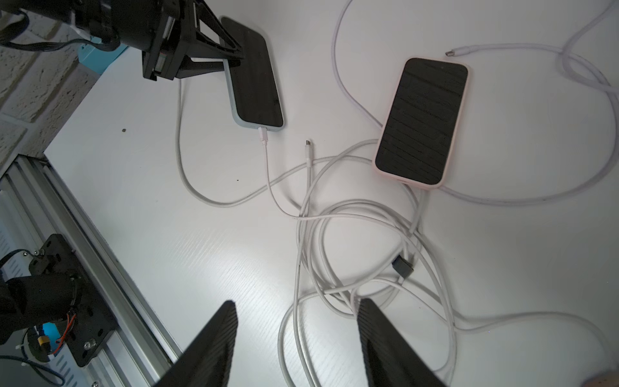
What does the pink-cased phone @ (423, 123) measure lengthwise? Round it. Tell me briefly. Around 0.15m, longest side.
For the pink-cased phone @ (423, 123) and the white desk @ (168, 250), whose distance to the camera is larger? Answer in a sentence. It's the white desk.
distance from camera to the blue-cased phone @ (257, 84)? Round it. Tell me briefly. About 0.30m from the camera.
